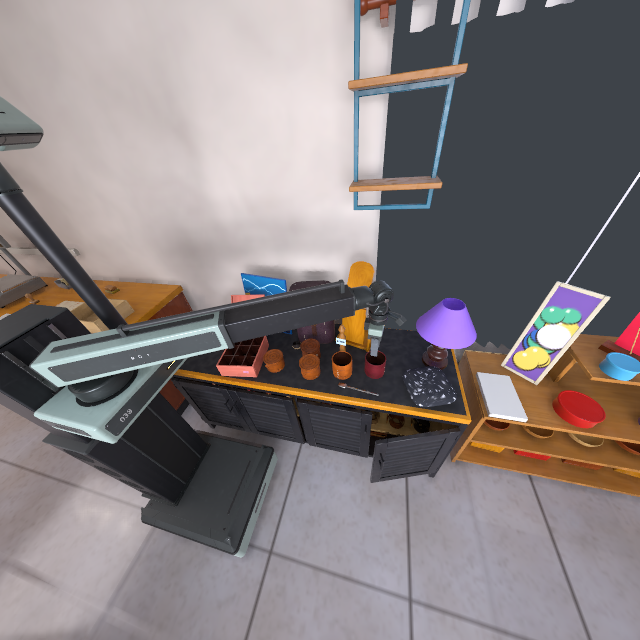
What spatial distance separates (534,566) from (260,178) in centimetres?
226.7

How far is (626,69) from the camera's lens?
66.6 centimetres

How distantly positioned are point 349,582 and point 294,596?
10.46 inches

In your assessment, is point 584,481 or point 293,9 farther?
point 584,481

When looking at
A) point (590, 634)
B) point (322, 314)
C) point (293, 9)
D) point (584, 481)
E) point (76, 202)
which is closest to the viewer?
point (322, 314)

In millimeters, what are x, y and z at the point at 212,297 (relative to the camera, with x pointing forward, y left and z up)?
(1771, 803, 168)

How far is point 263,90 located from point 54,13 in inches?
34.62

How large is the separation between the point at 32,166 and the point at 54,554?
87.43 inches

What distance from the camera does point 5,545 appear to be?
1356mm

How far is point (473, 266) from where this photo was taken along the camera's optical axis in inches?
44.88

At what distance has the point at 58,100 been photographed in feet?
3.739

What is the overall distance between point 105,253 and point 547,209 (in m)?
2.582

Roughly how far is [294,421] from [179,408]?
110.8 centimetres

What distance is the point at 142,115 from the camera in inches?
43.17

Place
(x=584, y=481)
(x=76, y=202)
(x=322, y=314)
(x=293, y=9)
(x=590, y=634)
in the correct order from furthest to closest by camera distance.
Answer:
(x=76, y=202)
(x=584, y=481)
(x=590, y=634)
(x=293, y=9)
(x=322, y=314)

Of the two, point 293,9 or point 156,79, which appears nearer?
point 293,9

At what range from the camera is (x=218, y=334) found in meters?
0.656

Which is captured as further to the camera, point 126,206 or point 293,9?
point 126,206

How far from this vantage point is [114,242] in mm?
1646

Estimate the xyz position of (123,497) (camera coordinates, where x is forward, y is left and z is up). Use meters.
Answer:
(1.488, 1.234, -1.115)

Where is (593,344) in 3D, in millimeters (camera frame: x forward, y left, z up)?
(1118, -1290, -116)

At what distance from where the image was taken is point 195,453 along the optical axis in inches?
51.67

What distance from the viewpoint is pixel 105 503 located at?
147.2cm
